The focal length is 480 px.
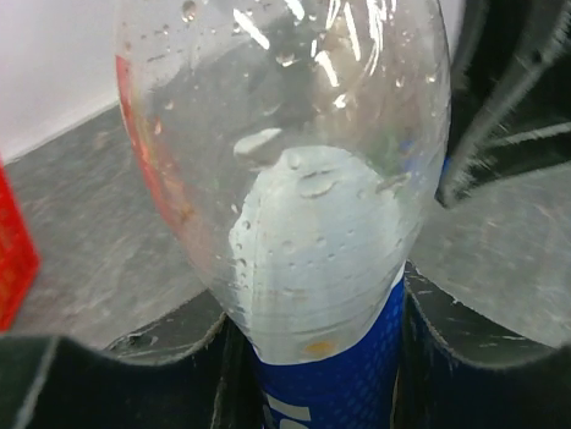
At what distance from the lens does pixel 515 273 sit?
1.639 feet

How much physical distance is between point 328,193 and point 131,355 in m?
0.04

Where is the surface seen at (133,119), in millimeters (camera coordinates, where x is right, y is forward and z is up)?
(-22, 72, 14)

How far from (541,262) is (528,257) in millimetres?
14

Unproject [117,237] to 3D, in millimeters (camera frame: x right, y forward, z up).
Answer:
(-187, 561, -25)

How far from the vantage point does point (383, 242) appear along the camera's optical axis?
0.230 ft

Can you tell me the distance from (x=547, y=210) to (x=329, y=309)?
0.58 meters

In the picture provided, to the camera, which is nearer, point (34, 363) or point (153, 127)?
point (34, 363)

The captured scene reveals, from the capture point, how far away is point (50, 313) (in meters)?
0.50

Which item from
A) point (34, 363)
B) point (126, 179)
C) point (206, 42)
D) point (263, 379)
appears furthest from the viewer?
point (126, 179)

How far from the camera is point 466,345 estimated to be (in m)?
0.07

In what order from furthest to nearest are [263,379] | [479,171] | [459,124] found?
[459,124]
[479,171]
[263,379]

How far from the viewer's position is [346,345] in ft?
0.25

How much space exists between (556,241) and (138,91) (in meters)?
0.57

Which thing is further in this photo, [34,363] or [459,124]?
[459,124]

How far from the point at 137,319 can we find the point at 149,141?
0.45 metres

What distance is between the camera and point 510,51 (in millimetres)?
249

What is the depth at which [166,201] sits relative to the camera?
7.2 centimetres

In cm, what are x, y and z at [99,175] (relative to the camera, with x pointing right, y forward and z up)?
(-23.5, 63.2, 5.1)

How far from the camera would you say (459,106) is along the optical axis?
25.4 centimetres

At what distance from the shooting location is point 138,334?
86mm

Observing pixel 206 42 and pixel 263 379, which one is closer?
pixel 206 42

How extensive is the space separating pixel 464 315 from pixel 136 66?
0.232ft
